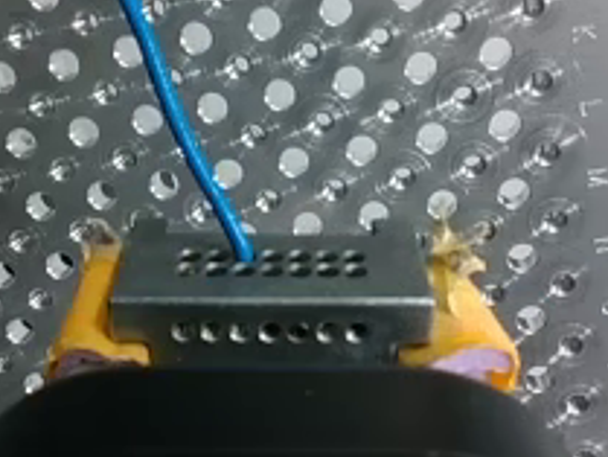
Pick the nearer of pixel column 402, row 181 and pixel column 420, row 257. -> Of pixel column 402, row 181 and pixel column 420, row 257, nearest the camera position is pixel column 420, row 257.
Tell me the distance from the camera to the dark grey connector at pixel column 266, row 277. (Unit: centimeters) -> The dark grey connector at pixel column 266, row 277 is at a depth of 12.2cm.
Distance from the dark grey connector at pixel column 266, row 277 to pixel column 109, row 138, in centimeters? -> The distance separating pixel column 109, row 138 and the dark grey connector at pixel column 266, row 277 is roughly 14.8cm.
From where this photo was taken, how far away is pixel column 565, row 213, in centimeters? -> Looking through the camera, pixel column 565, row 213 is about 25.1cm away.
